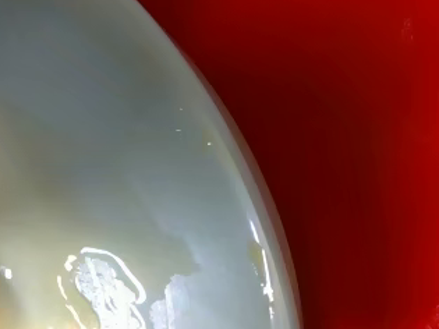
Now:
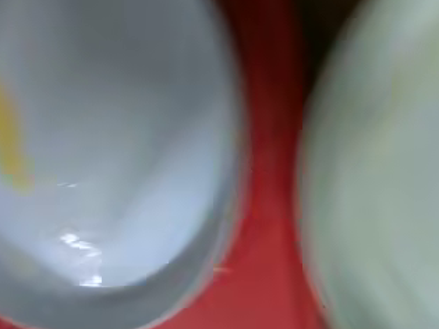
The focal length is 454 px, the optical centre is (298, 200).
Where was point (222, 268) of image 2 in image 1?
out of view
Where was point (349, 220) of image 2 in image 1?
out of view
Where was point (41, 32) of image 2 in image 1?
out of view
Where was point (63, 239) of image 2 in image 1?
out of view
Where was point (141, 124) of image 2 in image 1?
out of view
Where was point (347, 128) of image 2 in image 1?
out of view
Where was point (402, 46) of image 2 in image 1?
out of view
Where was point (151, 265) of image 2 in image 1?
out of view
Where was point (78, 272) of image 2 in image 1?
out of view
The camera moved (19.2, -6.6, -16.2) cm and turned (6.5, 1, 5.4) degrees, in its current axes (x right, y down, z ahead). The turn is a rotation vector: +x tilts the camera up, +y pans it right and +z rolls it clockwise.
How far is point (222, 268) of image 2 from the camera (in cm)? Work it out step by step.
Same point in image 1: out of view, so can't triangulate
Estimated depth ≈ 20.0 cm
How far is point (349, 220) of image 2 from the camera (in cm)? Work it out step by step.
Same point in image 1: out of view, so can't triangulate
Estimated depth ≈ 16.5 cm
